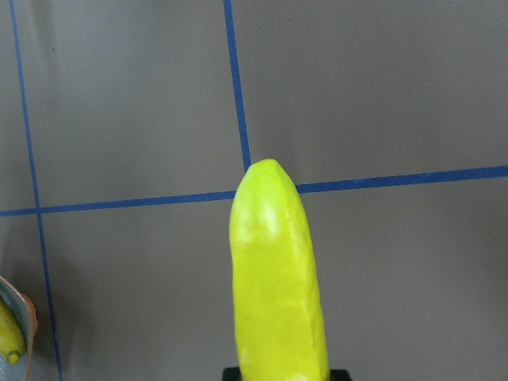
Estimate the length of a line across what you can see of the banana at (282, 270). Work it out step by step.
Physical size ≈ 3.3 cm
Endpoints: (233, 277), (315, 267)
Apparent size = √((315 - 233)² + (277 - 267)²) = 83 px
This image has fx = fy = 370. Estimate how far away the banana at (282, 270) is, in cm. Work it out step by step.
Distance from the camera = focal length · physical size / apparent size = 370 · 3.3 / 83 = 14.7 cm
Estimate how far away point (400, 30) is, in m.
0.36
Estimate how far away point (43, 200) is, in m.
0.61
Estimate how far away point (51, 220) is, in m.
0.60
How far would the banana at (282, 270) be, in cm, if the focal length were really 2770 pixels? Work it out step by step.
Distance from the camera = focal length · physical size / apparent size = 2770 · 3.3 / 83 = 110.1 cm
